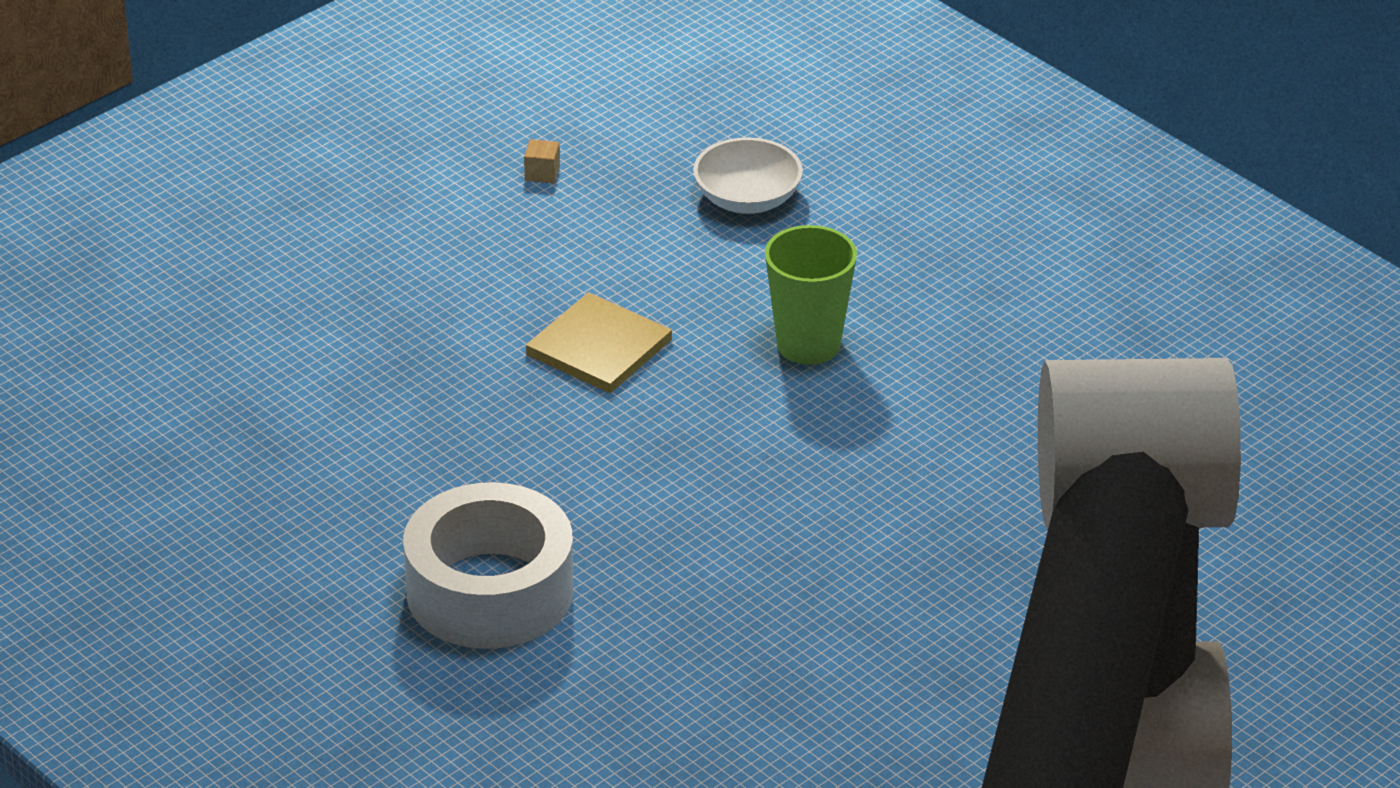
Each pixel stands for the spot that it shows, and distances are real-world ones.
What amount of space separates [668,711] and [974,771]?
0.203 metres

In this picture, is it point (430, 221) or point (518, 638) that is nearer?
point (518, 638)

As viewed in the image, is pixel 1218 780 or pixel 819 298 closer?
pixel 1218 780

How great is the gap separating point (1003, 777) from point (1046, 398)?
25.8 centimetres

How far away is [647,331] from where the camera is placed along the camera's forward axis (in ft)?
9.655

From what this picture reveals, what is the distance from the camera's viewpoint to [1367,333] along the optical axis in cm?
295.8

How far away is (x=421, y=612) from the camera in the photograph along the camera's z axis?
2.708 meters

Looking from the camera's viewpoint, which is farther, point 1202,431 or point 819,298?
point 819,298

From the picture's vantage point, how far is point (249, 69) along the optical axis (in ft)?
10.531

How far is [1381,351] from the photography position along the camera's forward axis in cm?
294.2

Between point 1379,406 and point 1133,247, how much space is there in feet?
0.796

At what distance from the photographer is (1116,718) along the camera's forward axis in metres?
2.255

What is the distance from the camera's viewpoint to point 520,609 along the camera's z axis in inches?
105.68

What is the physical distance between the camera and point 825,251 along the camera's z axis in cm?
292.5

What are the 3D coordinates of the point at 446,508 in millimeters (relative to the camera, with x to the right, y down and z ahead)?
(-169, 76, 2735)

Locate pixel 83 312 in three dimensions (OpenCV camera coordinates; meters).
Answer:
(-0.447, -0.059, 2.973)

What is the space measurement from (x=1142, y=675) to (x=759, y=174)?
897 millimetres
